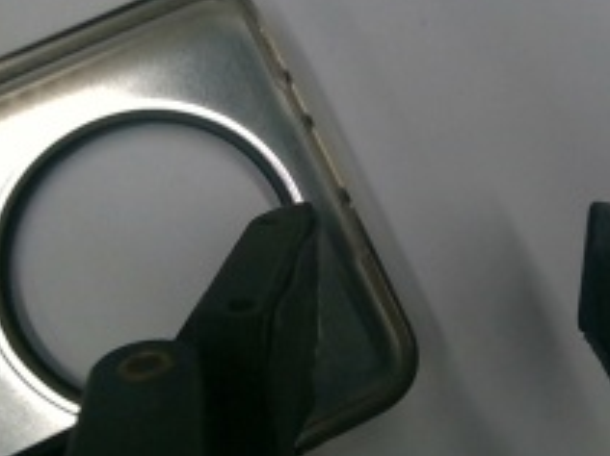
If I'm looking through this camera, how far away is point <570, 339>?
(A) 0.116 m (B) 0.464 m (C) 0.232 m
A
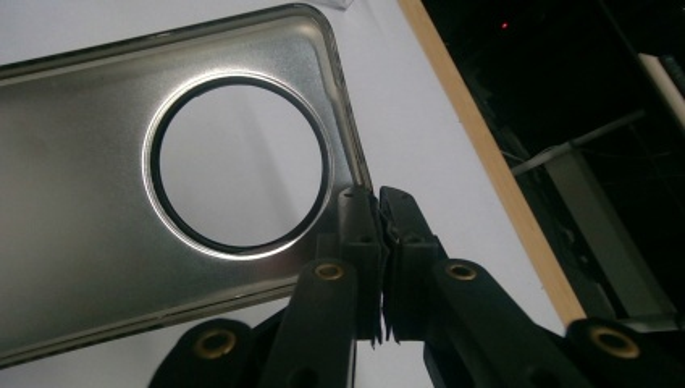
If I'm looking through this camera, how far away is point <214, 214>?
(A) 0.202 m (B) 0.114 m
A
